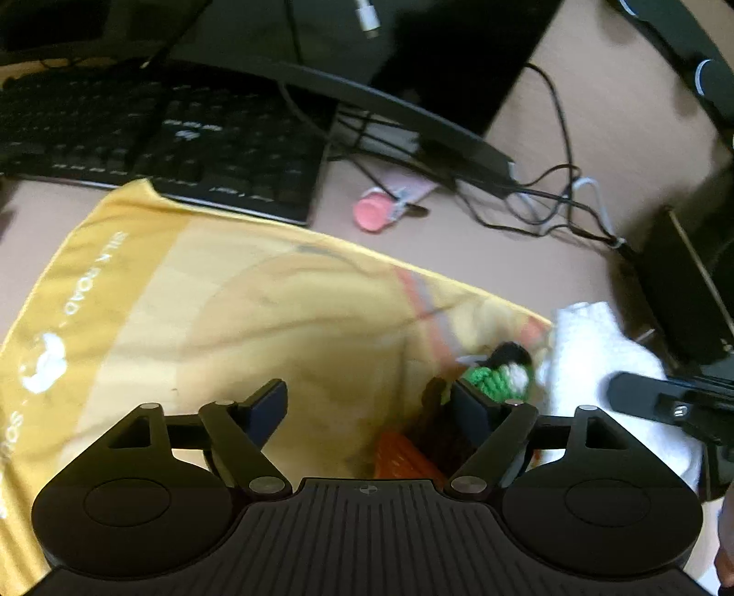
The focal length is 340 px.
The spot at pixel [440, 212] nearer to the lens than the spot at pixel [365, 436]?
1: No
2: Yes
1
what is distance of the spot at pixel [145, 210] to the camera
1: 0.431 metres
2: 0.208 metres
2
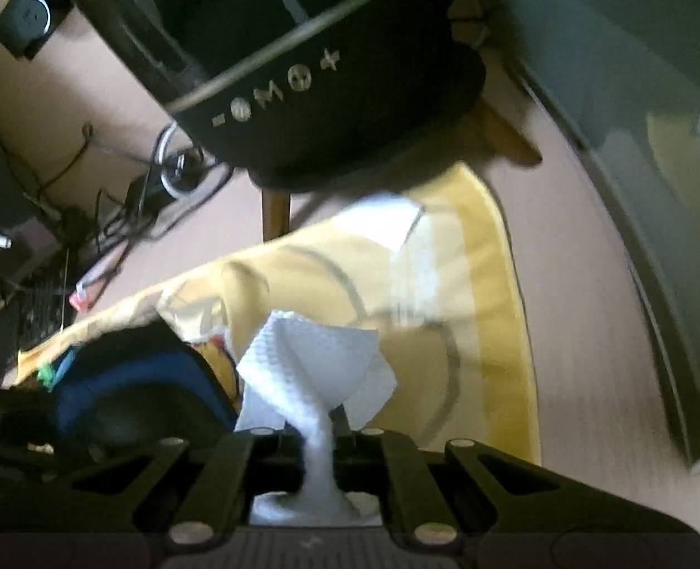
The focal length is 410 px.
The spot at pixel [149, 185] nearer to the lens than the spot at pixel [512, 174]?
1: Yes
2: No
2
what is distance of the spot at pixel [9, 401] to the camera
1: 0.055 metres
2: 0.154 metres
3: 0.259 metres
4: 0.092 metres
2
